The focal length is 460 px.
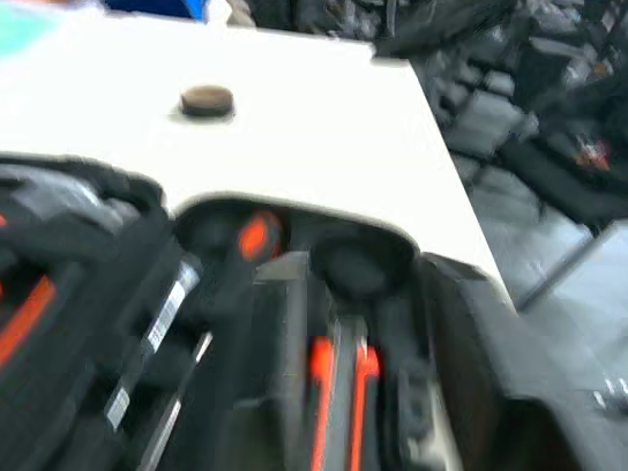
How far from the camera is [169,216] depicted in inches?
9.74

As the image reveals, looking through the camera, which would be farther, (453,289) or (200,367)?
(200,367)

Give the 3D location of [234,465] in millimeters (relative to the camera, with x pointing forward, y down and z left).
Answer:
(58, 30, 10)

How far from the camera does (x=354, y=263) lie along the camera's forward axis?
0.24 metres

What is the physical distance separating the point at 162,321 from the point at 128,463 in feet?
0.20

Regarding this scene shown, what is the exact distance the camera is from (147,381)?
176 mm

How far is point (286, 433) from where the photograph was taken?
6.3cm

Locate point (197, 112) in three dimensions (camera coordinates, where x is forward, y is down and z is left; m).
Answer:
(0.410, -0.109, 0.103)

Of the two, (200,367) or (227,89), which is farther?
(227,89)

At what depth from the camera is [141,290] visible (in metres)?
0.20

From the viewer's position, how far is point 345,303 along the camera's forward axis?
0.22m

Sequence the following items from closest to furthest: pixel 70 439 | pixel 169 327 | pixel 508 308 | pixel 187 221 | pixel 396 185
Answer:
pixel 508 308, pixel 70 439, pixel 169 327, pixel 187 221, pixel 396 185

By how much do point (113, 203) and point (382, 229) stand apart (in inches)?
5.89

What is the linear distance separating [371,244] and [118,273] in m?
0.13

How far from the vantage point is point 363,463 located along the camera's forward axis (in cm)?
15.9

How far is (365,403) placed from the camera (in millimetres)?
177

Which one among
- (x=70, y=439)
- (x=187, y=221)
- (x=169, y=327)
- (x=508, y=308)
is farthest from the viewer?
(x=187, y=221)

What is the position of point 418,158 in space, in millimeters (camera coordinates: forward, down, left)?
(402, -68, -92)

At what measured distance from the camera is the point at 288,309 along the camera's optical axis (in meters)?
0.07

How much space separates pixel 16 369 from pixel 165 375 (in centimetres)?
5.1

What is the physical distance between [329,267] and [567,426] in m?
0.18

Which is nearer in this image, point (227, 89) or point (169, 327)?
point (169, 327)

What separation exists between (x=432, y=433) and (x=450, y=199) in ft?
0.74
